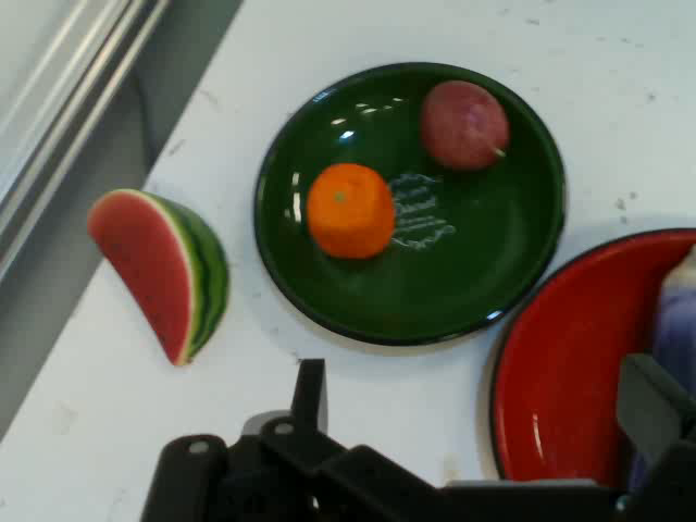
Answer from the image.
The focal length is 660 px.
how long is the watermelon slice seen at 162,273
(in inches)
4.9
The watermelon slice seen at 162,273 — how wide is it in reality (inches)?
3.0
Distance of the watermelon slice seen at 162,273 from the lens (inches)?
18.5
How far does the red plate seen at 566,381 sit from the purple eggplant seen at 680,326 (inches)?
3.0
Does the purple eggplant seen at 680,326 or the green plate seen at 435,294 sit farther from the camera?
green plate
